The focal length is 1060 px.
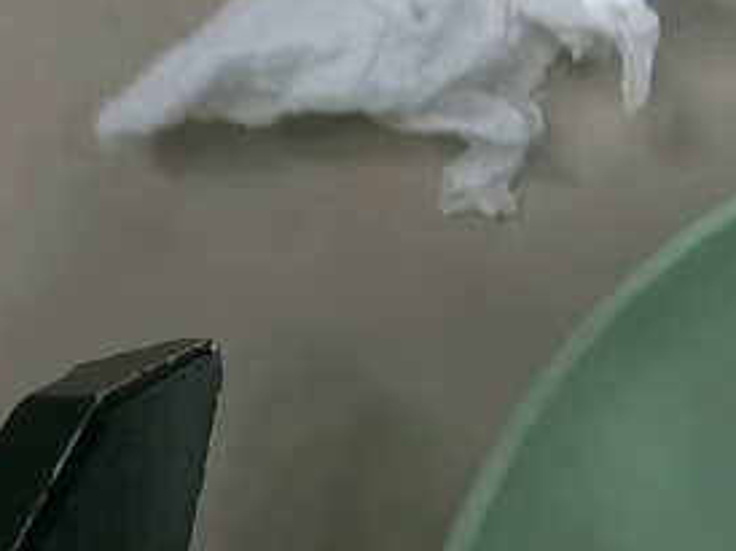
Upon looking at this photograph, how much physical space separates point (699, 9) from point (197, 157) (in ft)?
0.278

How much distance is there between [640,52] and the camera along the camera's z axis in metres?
0.143

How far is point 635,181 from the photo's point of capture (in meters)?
0.153

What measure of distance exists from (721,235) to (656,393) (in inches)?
0.86

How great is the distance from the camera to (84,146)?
0.481 feet

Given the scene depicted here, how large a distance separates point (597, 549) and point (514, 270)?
0.040 metres

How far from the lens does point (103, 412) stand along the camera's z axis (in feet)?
0.257

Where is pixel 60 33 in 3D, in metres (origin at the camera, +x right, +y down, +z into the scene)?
(-0.044, -0.035, 0.154)

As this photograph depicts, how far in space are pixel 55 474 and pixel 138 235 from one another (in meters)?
0.073

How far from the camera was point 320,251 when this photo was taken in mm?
142

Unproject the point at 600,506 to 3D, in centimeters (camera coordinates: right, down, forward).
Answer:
(2.7, 2.7, 12.4)

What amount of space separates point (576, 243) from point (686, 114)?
3.0 cm

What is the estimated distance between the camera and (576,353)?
0.126 meters

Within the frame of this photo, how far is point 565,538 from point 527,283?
0.122 feet

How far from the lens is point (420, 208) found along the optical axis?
147 millimetres

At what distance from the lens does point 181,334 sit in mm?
136

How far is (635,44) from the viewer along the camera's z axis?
14.2cm

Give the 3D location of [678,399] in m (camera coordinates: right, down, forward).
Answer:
(0.038, 0.015, 0.129)
